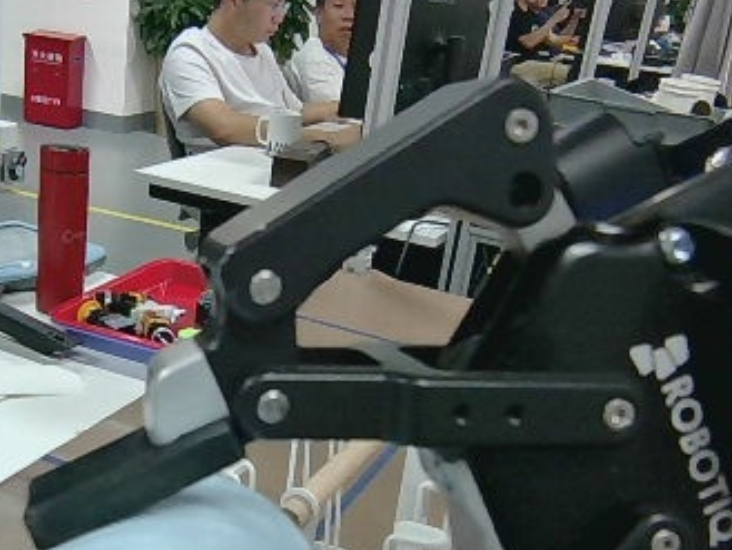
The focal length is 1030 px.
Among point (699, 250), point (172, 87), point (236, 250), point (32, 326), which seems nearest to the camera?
point (236, 250)

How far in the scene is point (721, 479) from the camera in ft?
0.626

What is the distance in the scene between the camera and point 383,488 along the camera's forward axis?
86.7cm

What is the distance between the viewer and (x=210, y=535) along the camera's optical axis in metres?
0.165

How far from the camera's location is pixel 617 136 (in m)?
0.248

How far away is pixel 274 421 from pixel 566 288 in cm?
5.4

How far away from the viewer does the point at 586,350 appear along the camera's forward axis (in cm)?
18.1

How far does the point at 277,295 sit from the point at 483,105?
45 mm

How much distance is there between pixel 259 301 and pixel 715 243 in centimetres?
7.7

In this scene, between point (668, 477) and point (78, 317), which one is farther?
point (78, 317)

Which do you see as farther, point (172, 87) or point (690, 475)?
point (172, 87)

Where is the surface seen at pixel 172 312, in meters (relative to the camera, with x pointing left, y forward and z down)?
(0.250, 1.318, 0.048)

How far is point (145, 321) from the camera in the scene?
127.7 centimetres

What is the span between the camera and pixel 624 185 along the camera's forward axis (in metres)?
0.237

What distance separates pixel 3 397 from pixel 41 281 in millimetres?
272

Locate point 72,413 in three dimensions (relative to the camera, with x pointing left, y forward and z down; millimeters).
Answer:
(318, 1085, 148)

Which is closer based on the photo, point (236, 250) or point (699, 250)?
point (236, 250)

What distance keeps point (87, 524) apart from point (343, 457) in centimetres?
37.3

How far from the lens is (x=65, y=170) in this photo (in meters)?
1.285

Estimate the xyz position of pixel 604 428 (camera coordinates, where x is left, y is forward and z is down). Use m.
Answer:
(-0.039, 0.177, 0.026)

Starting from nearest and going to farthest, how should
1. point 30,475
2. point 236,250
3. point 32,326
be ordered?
point 236,250
point 30,475
point 32,326

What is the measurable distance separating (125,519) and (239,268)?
0.046 m

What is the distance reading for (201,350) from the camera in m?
0.166
